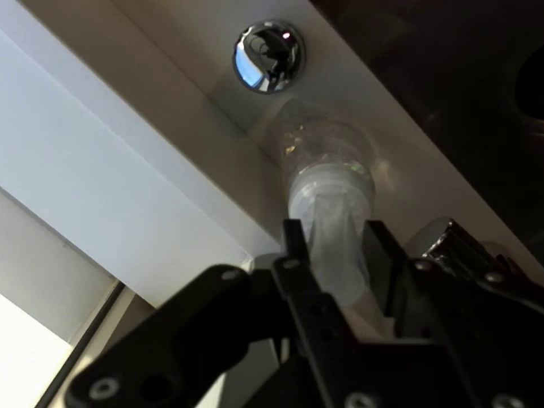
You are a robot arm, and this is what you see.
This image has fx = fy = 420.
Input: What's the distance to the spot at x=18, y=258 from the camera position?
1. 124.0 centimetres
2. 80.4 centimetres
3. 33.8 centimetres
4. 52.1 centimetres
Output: 4.
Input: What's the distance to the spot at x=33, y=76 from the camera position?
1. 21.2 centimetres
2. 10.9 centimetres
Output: 1.
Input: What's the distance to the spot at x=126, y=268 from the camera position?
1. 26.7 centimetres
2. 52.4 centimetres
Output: 1.
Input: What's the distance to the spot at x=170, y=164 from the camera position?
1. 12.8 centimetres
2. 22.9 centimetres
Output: 2.
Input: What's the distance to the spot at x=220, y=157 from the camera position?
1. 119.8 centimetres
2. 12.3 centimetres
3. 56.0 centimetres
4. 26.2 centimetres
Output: 4.
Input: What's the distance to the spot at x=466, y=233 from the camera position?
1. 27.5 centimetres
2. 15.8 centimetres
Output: 1.
